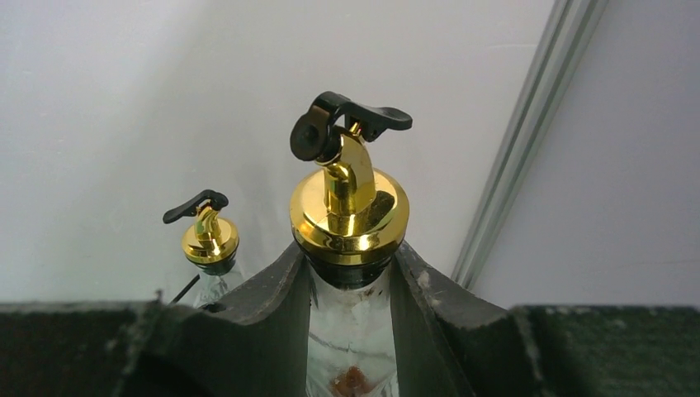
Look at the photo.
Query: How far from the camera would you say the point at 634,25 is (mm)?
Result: 311 mm
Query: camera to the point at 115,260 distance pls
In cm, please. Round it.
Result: 45 cm
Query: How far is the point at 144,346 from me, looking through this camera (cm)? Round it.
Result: 3 cm
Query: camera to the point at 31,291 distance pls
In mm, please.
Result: 446 mm
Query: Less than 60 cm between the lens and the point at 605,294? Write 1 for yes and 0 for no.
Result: 1
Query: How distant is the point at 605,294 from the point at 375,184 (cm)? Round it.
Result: 39 cm
